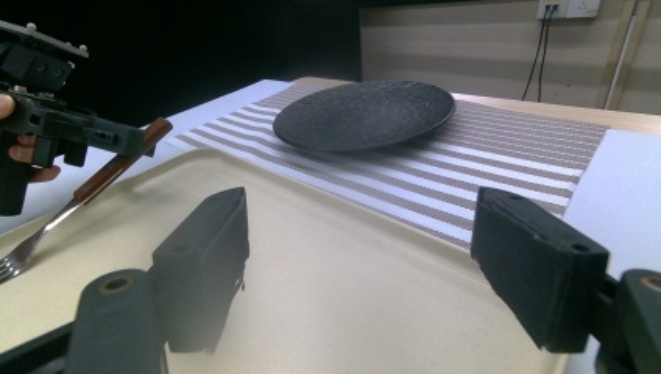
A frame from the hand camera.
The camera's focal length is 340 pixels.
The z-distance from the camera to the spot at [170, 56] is 78.9 cm.
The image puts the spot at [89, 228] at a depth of 29.7 cm.
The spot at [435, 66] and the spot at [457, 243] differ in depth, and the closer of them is the spot at [457, 243].
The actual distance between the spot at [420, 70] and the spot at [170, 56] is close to 112.3 cm.
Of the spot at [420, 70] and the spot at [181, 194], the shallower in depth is the spot at [181, 194].
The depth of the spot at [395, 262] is 21.1 cm.
